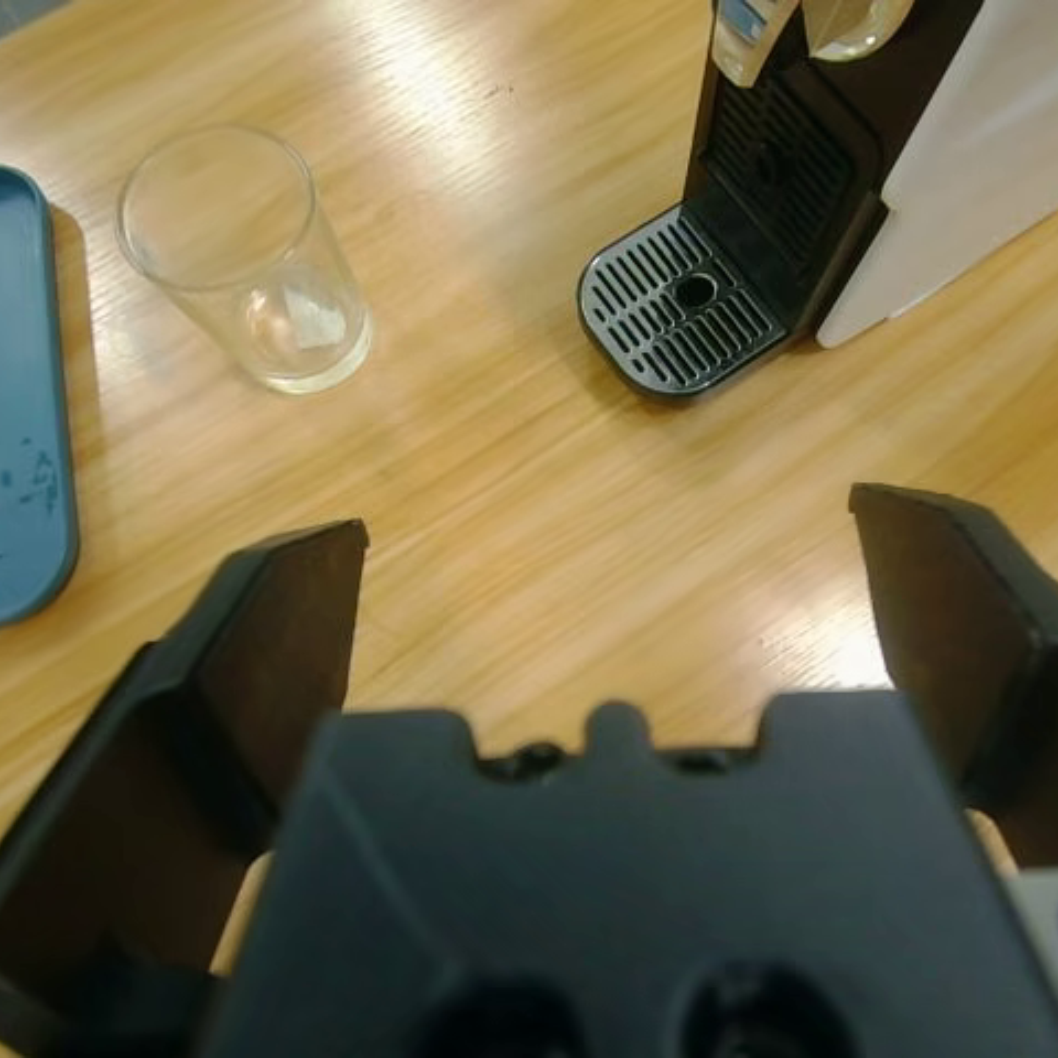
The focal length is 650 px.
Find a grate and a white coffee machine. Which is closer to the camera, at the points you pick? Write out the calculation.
Grate: at (668, 309), depth ≈ 29.9 cm
White coffee machine: at (856, 181), depth ≈ 21.5 cm
Depths: 21.5 < 29.9
Answer: white coffee machine
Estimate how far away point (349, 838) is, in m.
0.047
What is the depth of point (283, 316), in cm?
25.7
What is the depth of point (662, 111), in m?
0.349
